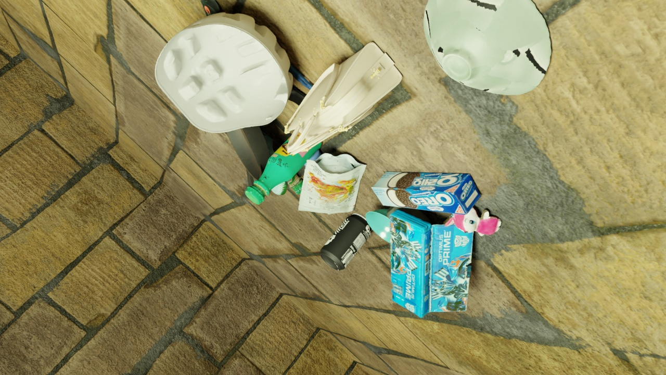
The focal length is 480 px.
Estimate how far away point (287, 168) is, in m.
1.04
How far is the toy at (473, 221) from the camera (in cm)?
89.7
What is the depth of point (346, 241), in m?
1.24
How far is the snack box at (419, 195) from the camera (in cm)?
92.5
